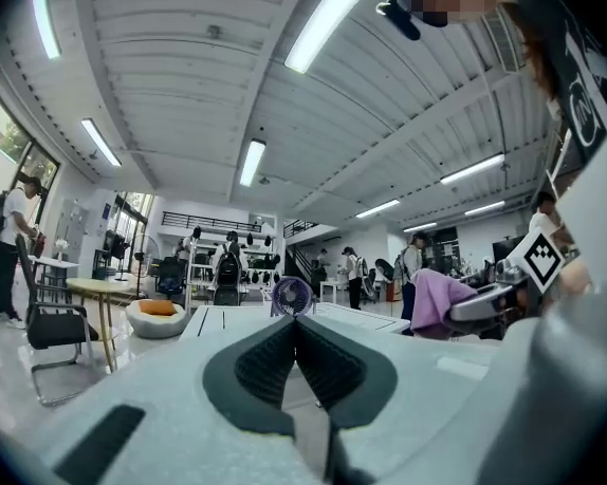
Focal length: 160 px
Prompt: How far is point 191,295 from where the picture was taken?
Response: 103.2 inches

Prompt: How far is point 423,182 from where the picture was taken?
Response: 121.5 inches

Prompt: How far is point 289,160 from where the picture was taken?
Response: 106.4 inches

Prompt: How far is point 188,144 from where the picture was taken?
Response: 80.1 inches

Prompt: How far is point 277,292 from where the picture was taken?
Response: 24.1 inches

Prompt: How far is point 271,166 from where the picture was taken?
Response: 112.8 inches

